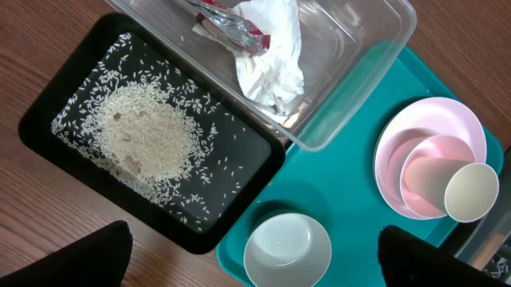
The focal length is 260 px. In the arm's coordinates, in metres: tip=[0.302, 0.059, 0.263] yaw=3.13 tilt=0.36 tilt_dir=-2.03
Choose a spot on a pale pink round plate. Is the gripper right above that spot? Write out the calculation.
Pale pink round plate: at (437, 115)
Spot straight below the gripper: (224, 143)
Offset right in the picture ≈ 0.317 m
Offset up in the picture ≈ 0.042 m
Picture right, in the arm's axes = (cos(yaw), sin(yaw)) = (cos(3.13), sin(3.13)) = (-1.000, 0.012)
Picture up, in the arm's axes = (-sin(yaw), cos(yaw)) = (-0.012, -1.000)
Move = offset right × picture right + offset up × picture up = 0.317 × (-1.000, 0.012) + 0.042 × (-0.012, -1.000) = (-0.318, -0.038) m
Target = tip + move = (0.302, 0.059) + (-0.318, -0.038) = (-0.016, 0.021) m
Distance to move = √((-0.318)² + (-0.038)²) = 0.320 m
Lined up (within 0.02 m)? 0.320 ≥ 0.02, so no
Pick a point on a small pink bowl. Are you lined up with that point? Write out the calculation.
Small pink bowl: at (444, 147)
Spot straight below the gripper: (224, 143)
Offset right in the picture ≈ 0.306 m
Offset up in the picture ≈ -0.001 m
Picture right, in the arm's axes = (cos(yaw), sin(yaw)) = (cos(3.13), sin(3.13)) = (-1.000, 0.012)
Picture up, in the arm's axes = (-sin(yaw), cos(yaw)) = (-0.012, -1.000)
Move = offset right × picture right + offset up × picture up = 0.306 × (-1.000, 0.012) + (-0.001) × (-0.012, -1.000) = (-0.306, 0.005) m
Target = tip + move = (0.302, 0.059) + (-0.306, 0.005) = (-0.004, 0.064) m
Distance to move = √((-0.306)² + 0.005²) = 0.306 m
Lined up (within 0.02 m)? 0.306 ≥ 0.02, so no
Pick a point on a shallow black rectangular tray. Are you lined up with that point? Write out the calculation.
Shallow black rectangular tray: at (116, 24)
Spot straight below the gripper: (224, 143)
Offset right in the picture ≈ -0.132 m
Offset up in the picture ≈ 0.150 m
Picture right, in the arm's axes = (cos(yaw), sin(yaw)) = (cos(3.13), sin(3.13)) = (-1.000, 0.012)
Picture up, in the arm's axes = (-sin(yaw), cos(yaw)) = (-0.012, -1.000)
Move = offset right × picture right + offset up × picture up = -0.132 × (-1.000, 0.012) + 0.150 × (-0.012, -1.000) = (0.130, -0.152) m
Target = tip + move = (0.302, 0.059) + (0.130, -0.152) = (0.432, -0.093) m
Distance to move = √(0.130² + (-0.152)²) = 0.200 m
Lined up (within 0.02 m)? 0.200 ≥ 0.02, so no
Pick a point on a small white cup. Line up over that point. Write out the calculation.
Small white cup: at (288, 248)
Spot straight below the gripper: (224, 143)
Offset right in the picture ≈ 0.094 m
Offset up in the picture ≈ -0.159 m
Picture right, in the arm's axes = (cos(yaw), sin(yaw)) = (cos(3.13), sin(3.13)) = (-1.000, 0.012)
Picture up, in the arm's axes = (-sin(yaw), cos(yaw)) = (-0.012, -1.000)
Move = offset right × picture right + offset up × picture up = 0.094 × (-1.000, 0.012) + (-0.159) × (-0.012, -1.000) = (-0.092, 0.160) m
Target = tip + move = (0.302, 0.059) + (-0.092, 0.160) = (0.210, 0.219) m
Distance to move = √((-0.092)² + 0.160²) = 0.185 m
Lined up before moving (within 0.02 m)? 0.185 ≥ 0.02, so no
